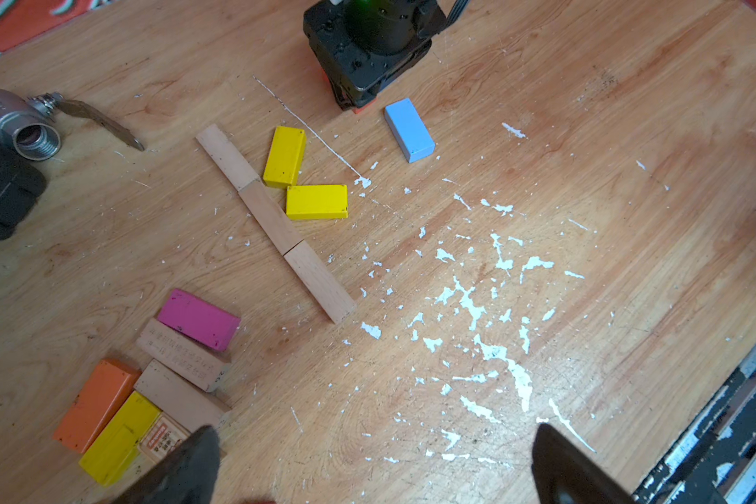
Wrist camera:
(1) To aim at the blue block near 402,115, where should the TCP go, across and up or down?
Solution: 0.028 metres to the right / 0.073 metres up
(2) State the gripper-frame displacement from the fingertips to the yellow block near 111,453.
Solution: 0.202 metres to the left / 0.139 metres down / 0.087 metres forward
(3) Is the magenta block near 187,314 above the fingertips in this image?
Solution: yes
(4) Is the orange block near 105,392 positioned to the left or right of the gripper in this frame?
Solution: left
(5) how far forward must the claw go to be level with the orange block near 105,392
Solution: 0.115 metres
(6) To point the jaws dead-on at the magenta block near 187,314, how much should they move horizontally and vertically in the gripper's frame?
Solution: 0.160 metres to the left / 0.066 metres down
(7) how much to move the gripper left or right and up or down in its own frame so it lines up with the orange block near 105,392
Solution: 0.216 metres to the left / 0.108 metres down
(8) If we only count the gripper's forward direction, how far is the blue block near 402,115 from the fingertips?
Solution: 0.292 metres
